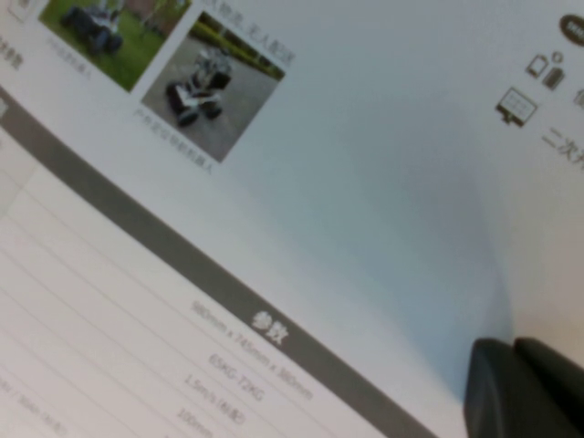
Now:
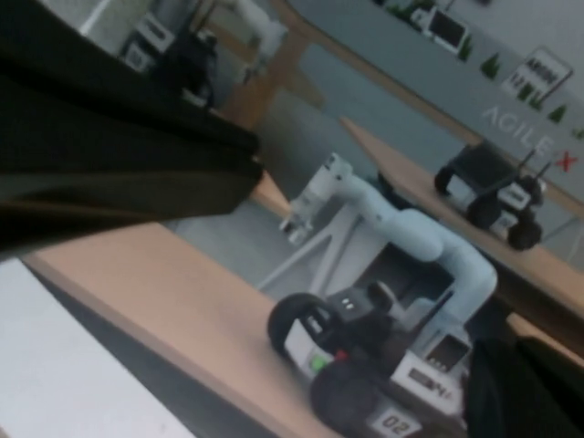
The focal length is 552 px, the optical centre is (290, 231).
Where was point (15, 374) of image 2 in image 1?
out of view
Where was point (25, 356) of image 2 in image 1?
out of view
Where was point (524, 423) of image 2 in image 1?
on the gripper
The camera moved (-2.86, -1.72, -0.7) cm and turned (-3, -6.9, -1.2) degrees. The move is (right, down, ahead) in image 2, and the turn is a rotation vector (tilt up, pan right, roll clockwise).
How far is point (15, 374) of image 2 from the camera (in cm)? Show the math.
In image 1: out of view, so can't triangulate
Depth by eye ≈ 18.1 cm
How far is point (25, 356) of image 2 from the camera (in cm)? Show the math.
In image 1: out of view, so can't triangulate
Depth by eye ≈ 18.1 cm
